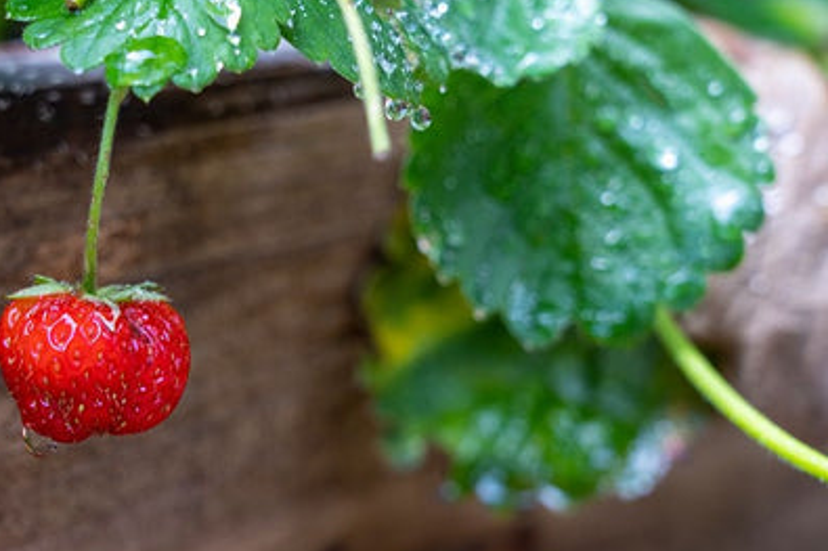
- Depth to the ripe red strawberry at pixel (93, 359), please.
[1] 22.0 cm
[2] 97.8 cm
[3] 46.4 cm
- [1]
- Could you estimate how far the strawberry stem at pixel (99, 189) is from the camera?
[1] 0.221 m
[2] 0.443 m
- [1]
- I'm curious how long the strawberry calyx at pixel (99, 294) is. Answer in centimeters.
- 2.3 cm.
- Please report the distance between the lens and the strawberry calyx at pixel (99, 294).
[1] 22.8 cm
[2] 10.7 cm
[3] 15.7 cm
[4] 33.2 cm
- [1]
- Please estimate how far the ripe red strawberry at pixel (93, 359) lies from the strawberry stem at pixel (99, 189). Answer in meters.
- 0.024 m.
